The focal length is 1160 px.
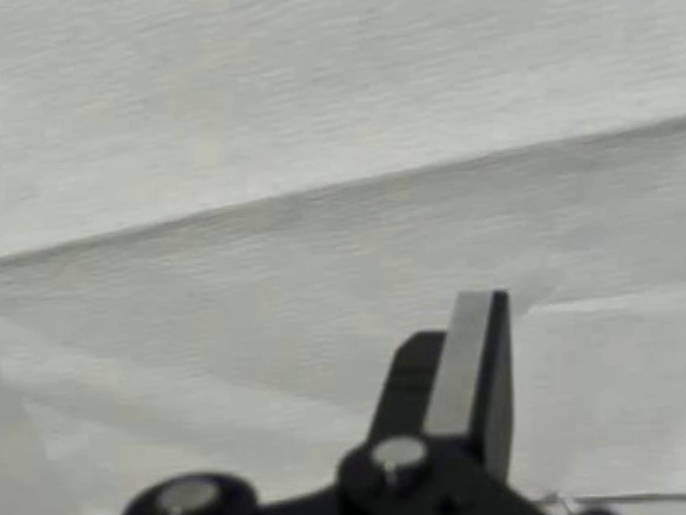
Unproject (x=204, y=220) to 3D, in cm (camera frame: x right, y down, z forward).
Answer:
(-2.9, -0.8, 26.5)

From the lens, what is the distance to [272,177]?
0.25 meters

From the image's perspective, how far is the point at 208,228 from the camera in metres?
0.27

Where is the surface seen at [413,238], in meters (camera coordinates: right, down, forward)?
(0.015, -0.004, 0.243)

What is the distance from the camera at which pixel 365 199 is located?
9.58 inches

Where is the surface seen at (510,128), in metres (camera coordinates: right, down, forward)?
(0.032, -0.025, 0.220)

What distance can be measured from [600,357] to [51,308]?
136 mm

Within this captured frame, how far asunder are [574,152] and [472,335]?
0.08 meters

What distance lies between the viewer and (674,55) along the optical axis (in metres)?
0.20

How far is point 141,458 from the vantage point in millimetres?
316

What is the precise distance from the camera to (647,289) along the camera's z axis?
8.78 inches

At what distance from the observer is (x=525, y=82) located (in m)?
0.21

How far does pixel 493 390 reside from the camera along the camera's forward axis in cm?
13.4

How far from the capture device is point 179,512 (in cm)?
11.2

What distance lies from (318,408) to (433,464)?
163mm

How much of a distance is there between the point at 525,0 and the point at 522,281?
2.36 inches
